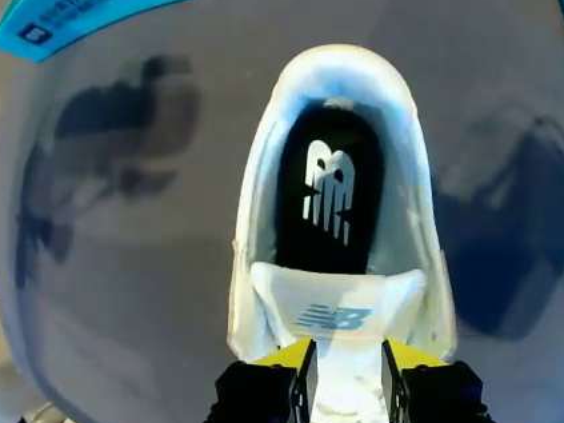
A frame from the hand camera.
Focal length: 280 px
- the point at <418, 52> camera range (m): 0.181
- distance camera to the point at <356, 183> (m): 0.153
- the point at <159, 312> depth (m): 0.238
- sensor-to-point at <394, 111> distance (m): 0.096
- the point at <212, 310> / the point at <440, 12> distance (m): 0.327
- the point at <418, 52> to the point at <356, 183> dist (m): 0.133
